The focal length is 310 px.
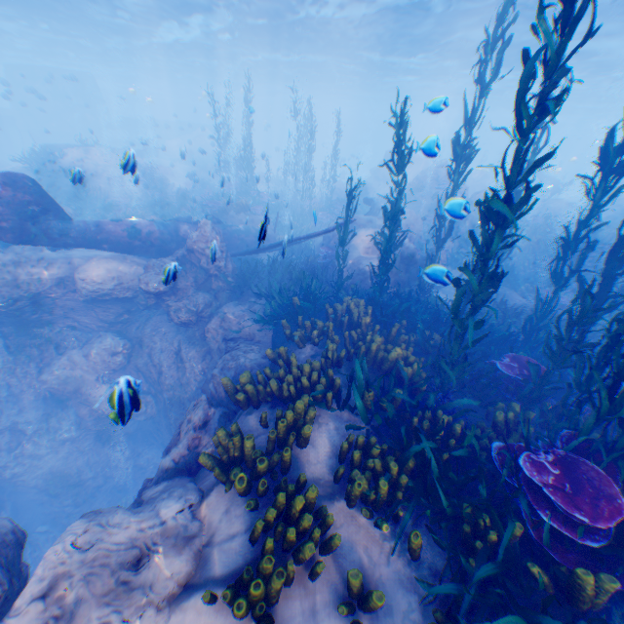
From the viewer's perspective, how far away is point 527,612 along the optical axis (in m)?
3.15

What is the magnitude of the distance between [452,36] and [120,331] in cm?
2928

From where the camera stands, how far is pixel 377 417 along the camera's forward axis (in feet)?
16.5

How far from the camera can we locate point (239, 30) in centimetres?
2534

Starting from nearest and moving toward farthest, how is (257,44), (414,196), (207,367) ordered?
(207,367) < (414,196) < (257,44)

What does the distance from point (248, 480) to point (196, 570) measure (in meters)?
1.06

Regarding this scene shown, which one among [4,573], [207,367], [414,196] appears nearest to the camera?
[4,573]

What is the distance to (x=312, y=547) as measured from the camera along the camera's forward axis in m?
3.51

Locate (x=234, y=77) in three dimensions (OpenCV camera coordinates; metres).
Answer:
(-11.02, -33.33, 44.34)

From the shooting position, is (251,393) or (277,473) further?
(251,393)

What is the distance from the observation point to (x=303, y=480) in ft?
13.5

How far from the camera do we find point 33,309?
34.7ft

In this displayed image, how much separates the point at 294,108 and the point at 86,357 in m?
21.3

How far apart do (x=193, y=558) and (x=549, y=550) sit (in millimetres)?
4078

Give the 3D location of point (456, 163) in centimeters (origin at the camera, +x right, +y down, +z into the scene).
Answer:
(397, -407, 855)

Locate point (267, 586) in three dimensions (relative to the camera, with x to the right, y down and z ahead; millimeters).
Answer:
(-474, 2931, 3332)

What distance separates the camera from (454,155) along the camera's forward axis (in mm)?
8578

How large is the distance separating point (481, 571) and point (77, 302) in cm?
1314

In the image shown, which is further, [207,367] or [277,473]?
[207,367]

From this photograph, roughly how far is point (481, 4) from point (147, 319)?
2448 cm

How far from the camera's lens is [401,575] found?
149 inches

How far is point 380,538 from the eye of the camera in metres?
4.08

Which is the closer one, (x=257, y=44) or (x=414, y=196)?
(x=414, y=196)
